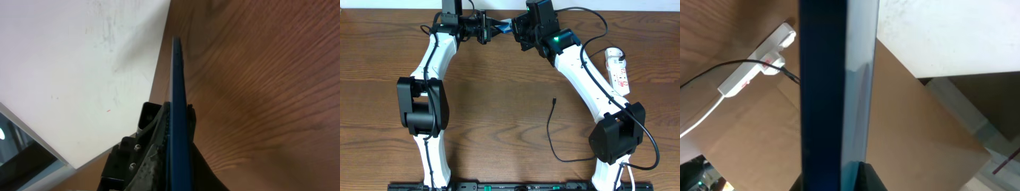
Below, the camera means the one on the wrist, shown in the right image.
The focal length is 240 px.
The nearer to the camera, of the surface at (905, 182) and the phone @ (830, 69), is the phone @ (830, 69).
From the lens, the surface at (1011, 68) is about 42.4 centimeters away.
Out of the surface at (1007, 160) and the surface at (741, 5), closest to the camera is the surface at (741, 5).
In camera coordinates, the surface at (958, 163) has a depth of 92.9 centimeters.
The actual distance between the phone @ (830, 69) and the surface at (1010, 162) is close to 329.1 centimeters.
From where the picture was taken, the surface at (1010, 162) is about 272.4 centimeters away.
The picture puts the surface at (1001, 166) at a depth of 284.0 centimeters.
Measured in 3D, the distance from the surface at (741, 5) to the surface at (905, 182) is 84.8 centimeters.
